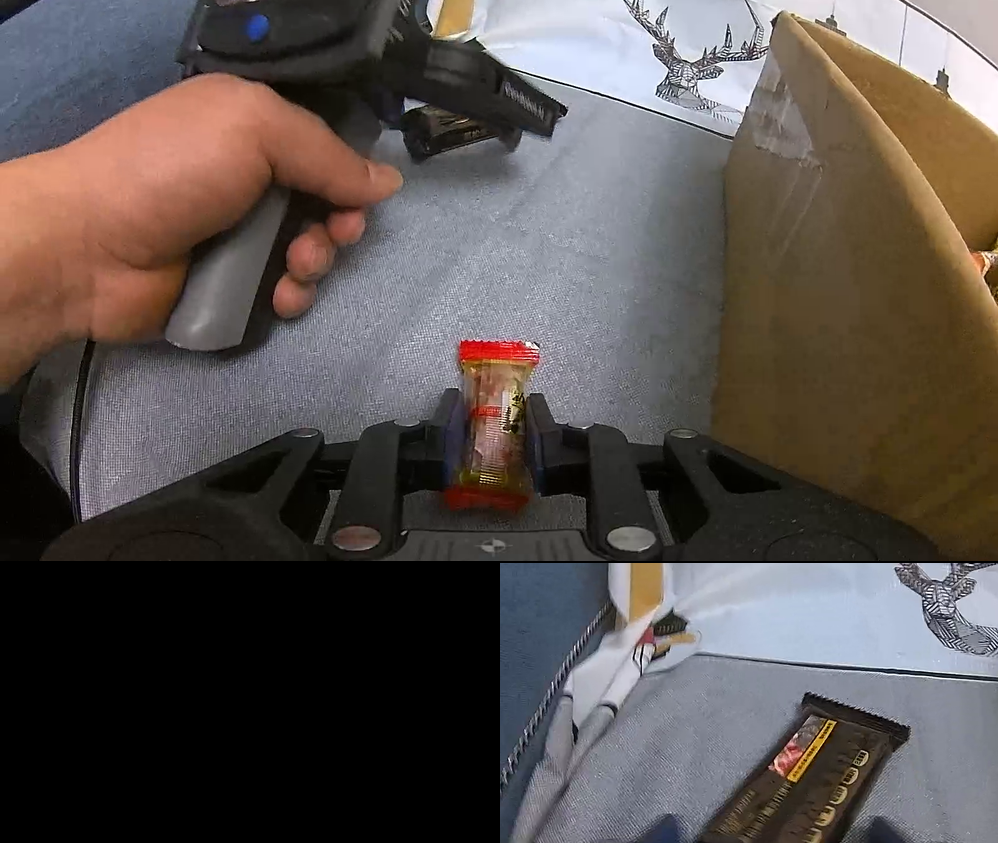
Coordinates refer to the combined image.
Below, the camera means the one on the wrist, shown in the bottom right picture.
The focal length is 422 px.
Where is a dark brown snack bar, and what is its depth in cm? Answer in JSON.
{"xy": [804, 791], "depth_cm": 16.4}
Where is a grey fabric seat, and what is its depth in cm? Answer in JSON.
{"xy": [969, 754], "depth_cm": 20.1}
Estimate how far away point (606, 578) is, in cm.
24.9
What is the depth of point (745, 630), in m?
0.296
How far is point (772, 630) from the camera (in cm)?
29.7
